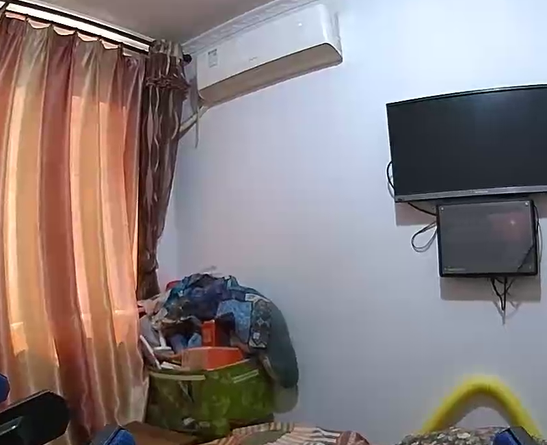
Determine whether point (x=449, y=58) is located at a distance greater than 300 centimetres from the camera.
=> nope
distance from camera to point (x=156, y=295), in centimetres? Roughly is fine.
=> 221
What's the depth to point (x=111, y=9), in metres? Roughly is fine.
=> 2.10
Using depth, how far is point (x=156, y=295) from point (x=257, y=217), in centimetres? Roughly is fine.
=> 68
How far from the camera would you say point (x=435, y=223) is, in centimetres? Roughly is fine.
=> 167
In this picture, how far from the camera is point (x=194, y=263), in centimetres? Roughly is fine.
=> 242
